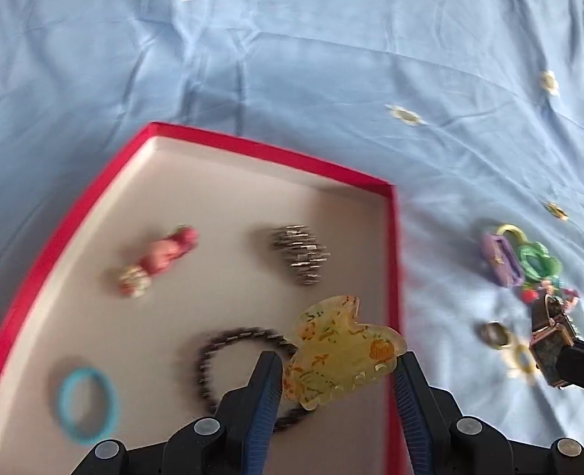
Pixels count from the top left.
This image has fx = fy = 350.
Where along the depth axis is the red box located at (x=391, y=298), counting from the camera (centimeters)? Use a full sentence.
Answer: The red box located at (x=391, y=298) appears at a camera distance of 20.7 centimeters.
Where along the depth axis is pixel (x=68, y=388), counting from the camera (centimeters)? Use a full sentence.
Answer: Pixel (x=68, y=388) appears at a camera distance of 14.3 centimeters.
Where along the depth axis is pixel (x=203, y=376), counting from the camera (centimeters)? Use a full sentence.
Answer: Pixel (x=203, y=376) appears at a camera distance of 16.6 centimeters.
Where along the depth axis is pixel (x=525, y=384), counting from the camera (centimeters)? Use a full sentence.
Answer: Pixel (x=525, y=384) appears at a camera distance of 18.7 centimeters.
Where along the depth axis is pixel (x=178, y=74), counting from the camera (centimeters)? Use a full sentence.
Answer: Pixel (x=178, y=74) appears at a camera distance of 37.0 centimeters.
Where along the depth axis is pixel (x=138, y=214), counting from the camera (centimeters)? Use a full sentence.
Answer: Pixel (x=138, y=214) appears at a camera distance of 23.1 centimeters.
